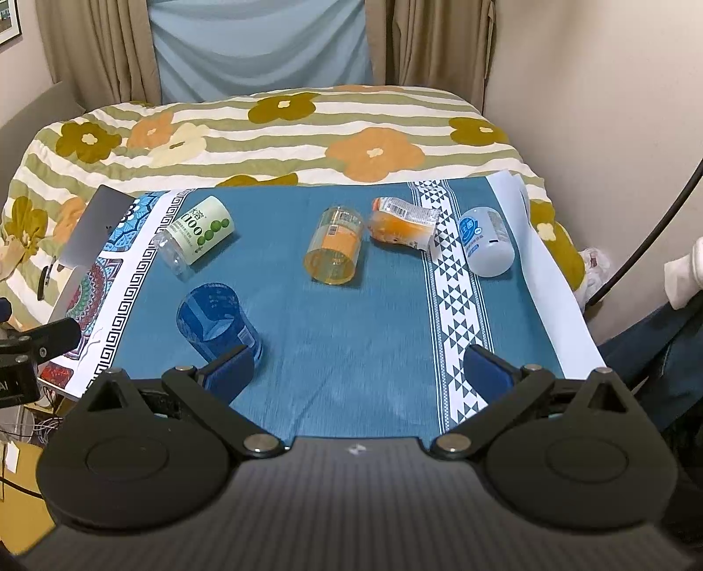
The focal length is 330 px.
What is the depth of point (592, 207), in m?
0.739
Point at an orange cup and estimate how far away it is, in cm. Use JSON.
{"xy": [336, 251], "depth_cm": 35.3}
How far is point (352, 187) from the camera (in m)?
0.525
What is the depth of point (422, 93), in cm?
122.8
